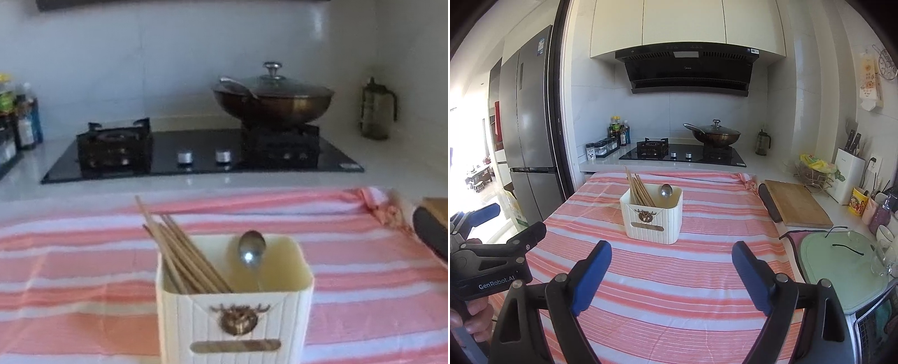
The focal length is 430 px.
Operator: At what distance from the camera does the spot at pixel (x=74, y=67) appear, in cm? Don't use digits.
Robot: one hundred twenty-eight centimetres
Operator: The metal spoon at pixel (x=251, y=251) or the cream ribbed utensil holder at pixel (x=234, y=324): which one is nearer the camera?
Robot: the cream ribbed utensil holder
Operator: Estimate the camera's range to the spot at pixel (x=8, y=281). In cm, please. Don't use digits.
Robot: sixty-two centimetres
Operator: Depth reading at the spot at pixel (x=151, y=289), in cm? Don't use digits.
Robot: sixty-one centimetres
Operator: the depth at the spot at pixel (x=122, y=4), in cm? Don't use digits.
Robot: one hundred twenty-four centimetres
